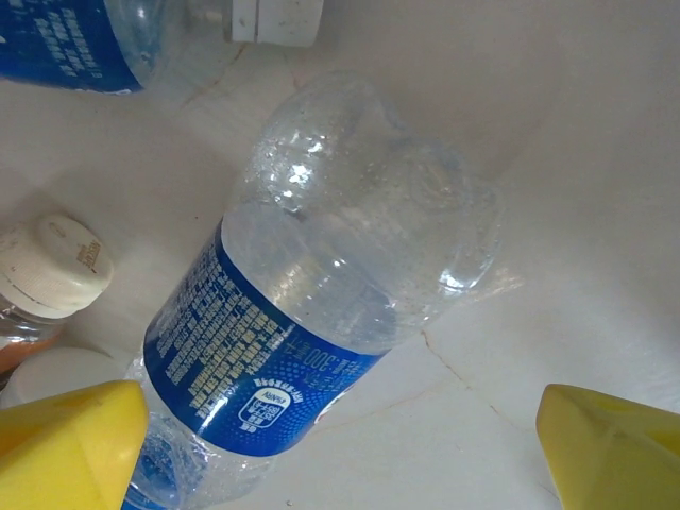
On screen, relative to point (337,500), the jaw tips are higher.
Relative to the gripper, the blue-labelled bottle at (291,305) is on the left.
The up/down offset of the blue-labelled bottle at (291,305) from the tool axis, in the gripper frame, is 2.4 cm up.
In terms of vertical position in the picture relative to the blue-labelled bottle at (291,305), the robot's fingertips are further down.
